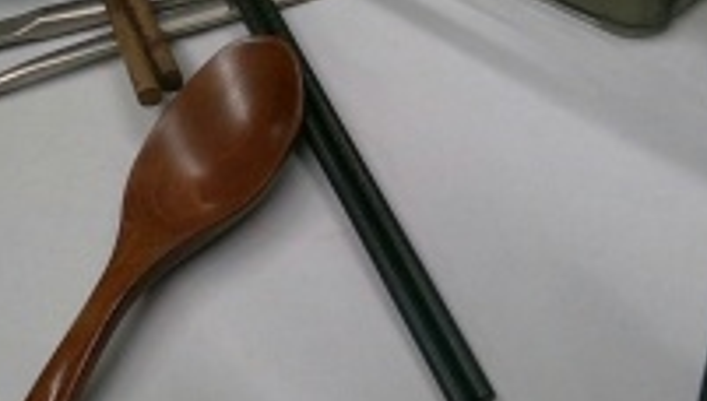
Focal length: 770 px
Question: What's the camera's distance to the wooden spoon at column 202, row 156?
Answer: 7.3 inches

Question: Tell me the distance from the viewpoint to the point at column 195, row 170.
Answer: 7.2 inches

Question: Depth reading at the point at column 620, row 357?
Answer: 6.1 inches

Question: Using depth, how far is the wooden spoon at column 202, row 156 from the point at column 54, row 378?
Answer: 2.5 inches

Question: What is the depth value of the point at column 272, row 75?
Answer: 7.7 inches

Question: Give me the range from the camera to the point at column 47, row 321.
Answer: 6.7 inches

